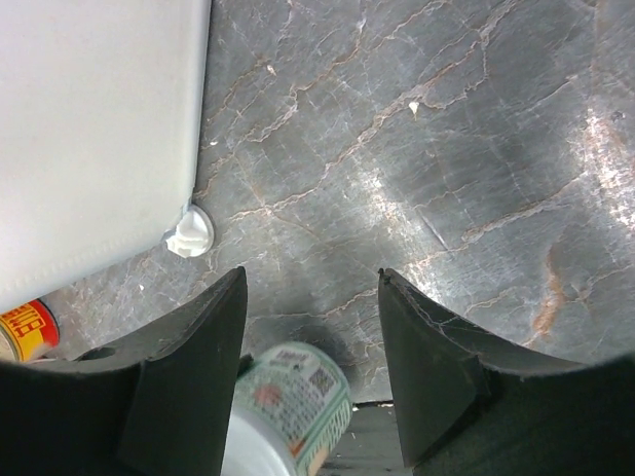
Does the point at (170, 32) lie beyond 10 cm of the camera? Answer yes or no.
yes
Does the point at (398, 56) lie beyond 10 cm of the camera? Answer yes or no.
yes
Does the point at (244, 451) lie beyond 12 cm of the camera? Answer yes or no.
yes
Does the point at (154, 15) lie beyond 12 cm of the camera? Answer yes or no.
yes
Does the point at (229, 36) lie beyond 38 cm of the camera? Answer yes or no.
no
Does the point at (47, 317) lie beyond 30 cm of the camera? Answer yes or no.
yes
